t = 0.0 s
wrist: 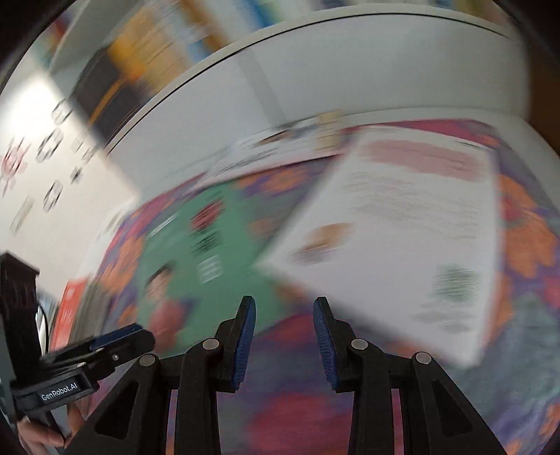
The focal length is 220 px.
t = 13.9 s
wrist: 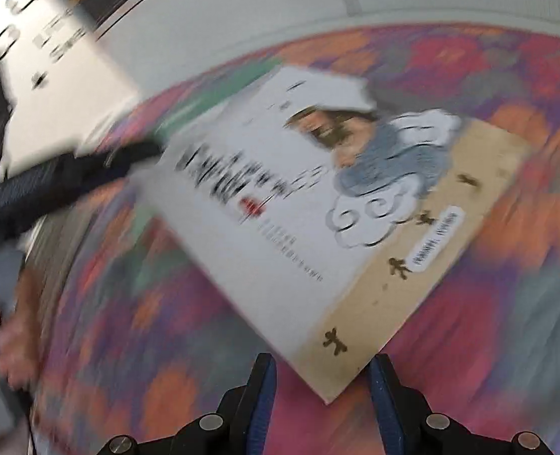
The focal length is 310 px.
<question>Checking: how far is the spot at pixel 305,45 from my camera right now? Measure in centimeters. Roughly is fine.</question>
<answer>Its depth is about 33cm.</answer>
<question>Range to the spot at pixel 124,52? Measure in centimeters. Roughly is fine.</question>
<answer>Its depth is about 50cm.</answer>
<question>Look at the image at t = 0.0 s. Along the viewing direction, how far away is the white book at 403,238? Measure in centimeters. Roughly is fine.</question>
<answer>Its depth is about 14cm.</answer>
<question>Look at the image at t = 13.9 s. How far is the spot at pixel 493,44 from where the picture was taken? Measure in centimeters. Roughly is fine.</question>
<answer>20cm, roughly.</answer>
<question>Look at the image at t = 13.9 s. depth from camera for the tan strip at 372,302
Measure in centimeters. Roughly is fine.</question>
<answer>About 14cm from the camera.</answer>
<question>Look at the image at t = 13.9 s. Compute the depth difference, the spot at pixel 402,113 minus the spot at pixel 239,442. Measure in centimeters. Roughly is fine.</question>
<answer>About 13cm further away.</answer>
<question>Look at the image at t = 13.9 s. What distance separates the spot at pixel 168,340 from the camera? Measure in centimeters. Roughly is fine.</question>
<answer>About 18cm.</answer>
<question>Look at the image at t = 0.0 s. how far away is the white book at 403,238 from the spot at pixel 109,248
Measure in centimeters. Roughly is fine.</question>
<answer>roughly 54cm</answer>
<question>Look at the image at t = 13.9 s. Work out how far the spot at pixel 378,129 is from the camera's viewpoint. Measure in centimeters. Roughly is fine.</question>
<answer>Close to 19cm.</answer>
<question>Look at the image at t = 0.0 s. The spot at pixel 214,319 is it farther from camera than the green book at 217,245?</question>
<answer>no</answer>
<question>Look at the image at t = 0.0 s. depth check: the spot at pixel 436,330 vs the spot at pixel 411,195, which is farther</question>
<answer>That's the spot at pixel 411,195.</answer>
